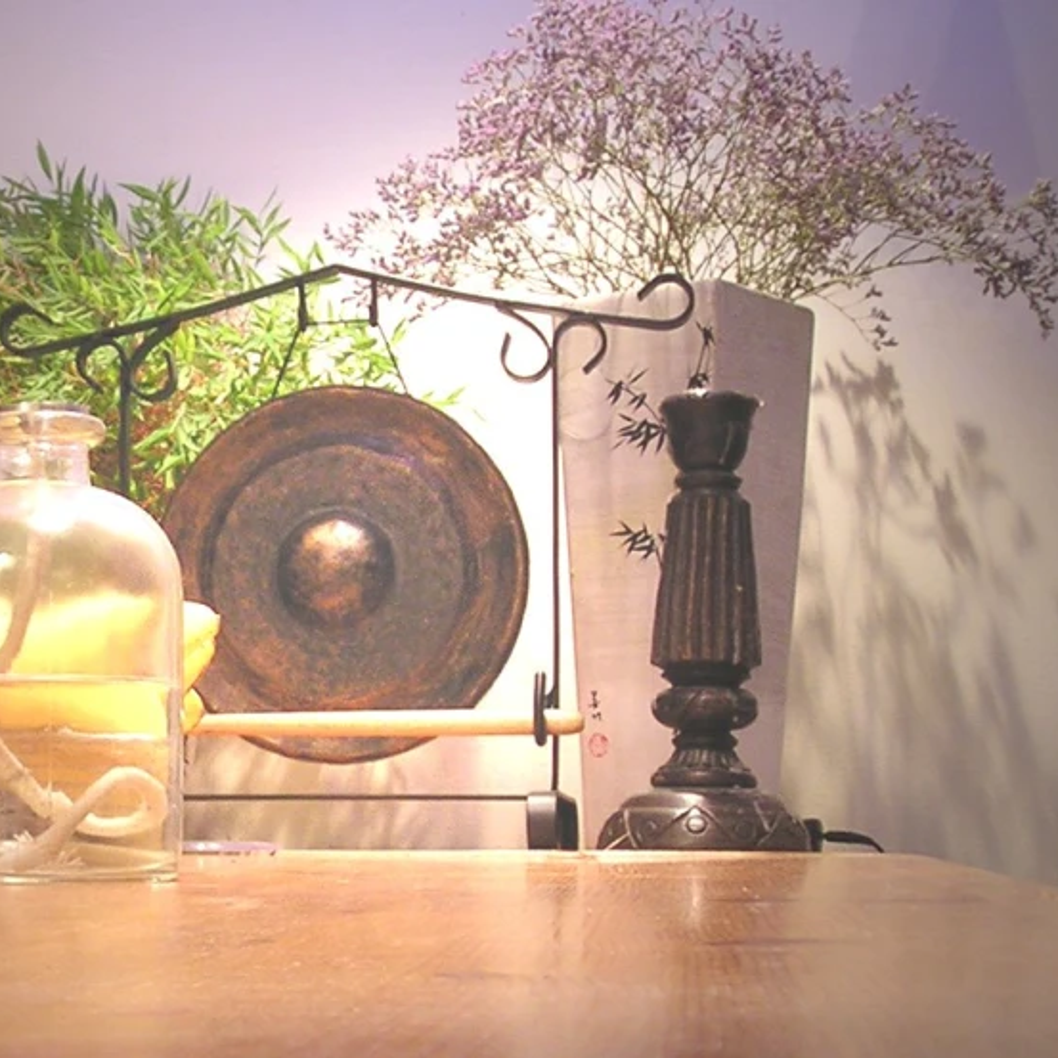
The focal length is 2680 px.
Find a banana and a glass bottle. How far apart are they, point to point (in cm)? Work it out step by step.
Banana: pixel (52, 655), depth ≈ 137.4 cm
Glass bottle: pixel (35, 668), depth ≈ 137.3 cm
Difference in the image plane ≈ 1.1 cm
Depth difference = 137.4 - 137.3 = 0.1 cm
Distance = √(difference in the image plane² + depth difference²) = √(1.1² + 0.1²) = 1.1 cm
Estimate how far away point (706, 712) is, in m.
2.062
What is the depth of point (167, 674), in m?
1.414
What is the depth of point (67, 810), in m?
1.340
